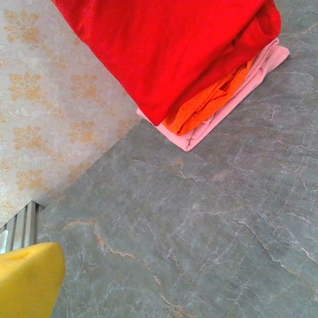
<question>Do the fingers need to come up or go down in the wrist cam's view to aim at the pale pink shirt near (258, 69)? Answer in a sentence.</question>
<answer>In my own camera frame, to point at the pale pink shirt near (258, 69) I have to go up.</answer>
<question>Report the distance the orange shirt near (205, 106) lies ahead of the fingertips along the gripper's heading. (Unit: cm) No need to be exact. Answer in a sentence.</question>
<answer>For the fingertips to be even with the orange shirt near (205, 106), the arm must advance 26 centimeters.</answer>
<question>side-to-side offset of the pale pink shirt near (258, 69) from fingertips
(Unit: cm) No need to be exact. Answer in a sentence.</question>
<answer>The TCP must translate sideways to align with the pale pink shirt near (258, 69), by 9 centimeters to the right.</answer>
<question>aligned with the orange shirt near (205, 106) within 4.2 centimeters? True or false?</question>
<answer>True.</answer>
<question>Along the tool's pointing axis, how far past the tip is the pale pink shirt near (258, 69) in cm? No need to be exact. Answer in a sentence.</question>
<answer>The remaining forward travel before the fingers are even with the pale pink shirt near (258, 69) is 29 centimeters.</answer>
